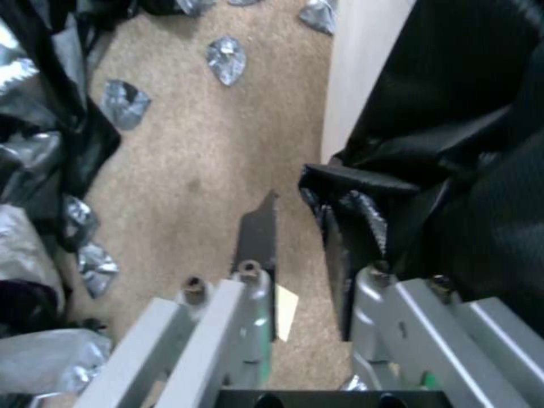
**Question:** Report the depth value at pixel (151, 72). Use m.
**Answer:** 0.385 m

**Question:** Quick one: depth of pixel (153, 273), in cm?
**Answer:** 32.8 cm

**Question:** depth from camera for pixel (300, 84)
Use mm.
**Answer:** 376 mm

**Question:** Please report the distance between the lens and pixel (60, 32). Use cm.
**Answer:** 33.8 cm

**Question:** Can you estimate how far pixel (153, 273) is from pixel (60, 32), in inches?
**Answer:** 9.9 in

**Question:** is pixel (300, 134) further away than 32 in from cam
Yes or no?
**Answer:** no

